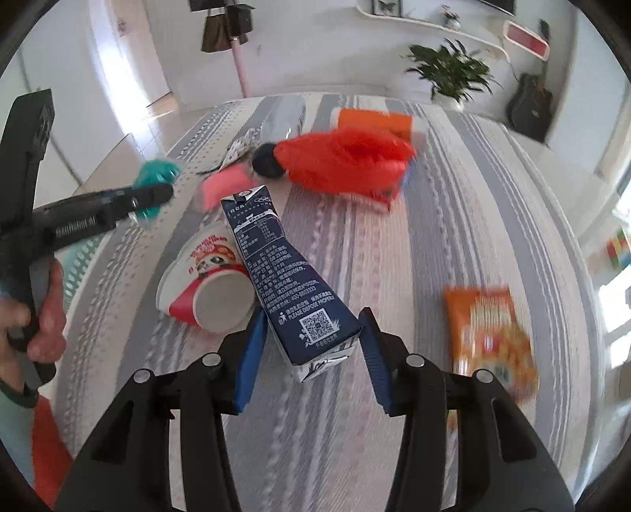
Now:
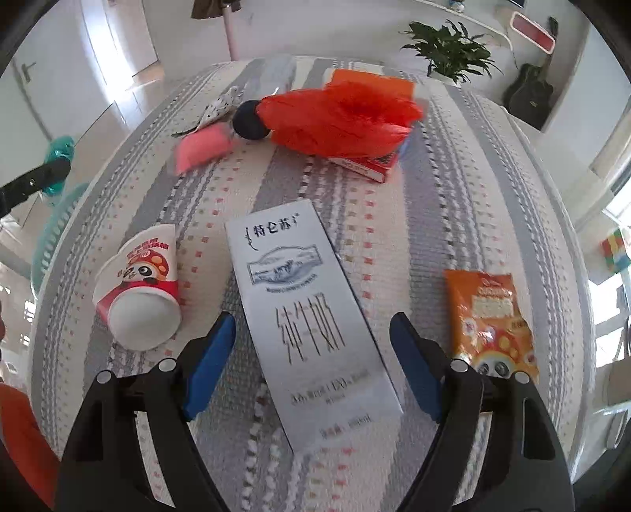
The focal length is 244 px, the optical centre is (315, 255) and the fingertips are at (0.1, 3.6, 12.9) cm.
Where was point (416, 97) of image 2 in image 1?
[415, 132]
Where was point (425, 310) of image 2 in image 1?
[427, 326]
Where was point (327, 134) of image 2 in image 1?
[336, 174]
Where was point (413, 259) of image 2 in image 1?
[416, 281]
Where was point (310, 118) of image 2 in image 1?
[320, 161]
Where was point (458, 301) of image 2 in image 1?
[456, 316]
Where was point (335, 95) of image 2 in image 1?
[341, 139]
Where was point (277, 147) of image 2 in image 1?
[293, 186]
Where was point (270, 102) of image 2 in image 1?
[285, 147]
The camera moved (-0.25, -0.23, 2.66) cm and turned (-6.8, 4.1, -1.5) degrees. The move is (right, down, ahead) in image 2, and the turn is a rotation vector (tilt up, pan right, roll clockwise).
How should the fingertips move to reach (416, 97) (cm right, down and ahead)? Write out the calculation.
In image 1: (415, 132)
Lens distortion: too large to triangulate
Estimated depth ≈ 18.4 cm
Right of the camera ≈ 9.8 cm
Down from the camera ≈ -15.4 cm
From the fingertips = (right, down, depth) − fingertips = (9.8, -15.4, 18.4) − (0.1, 3.6, 12.9) = (9.7, -19.0, 5.5) cm
If I closed now, would that point be between the fingertips? no
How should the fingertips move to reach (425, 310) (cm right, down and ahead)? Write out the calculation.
In image 1: (427, 326)
Lens distortion: too large to triangulate
Estimated depth ≈ 15.1 cm
Right of the camera ≈ 7.5 cm
Down from the camera ≈ 3.8 cm
From the fingertips = (right, down, depth) − fingertips = (7.5, 3.8, 15.1) − (0.1, 3.6, 12.9) = (7.4, 0.2, 2.2) cm
If I closed now, would that point be between the fingertips? no
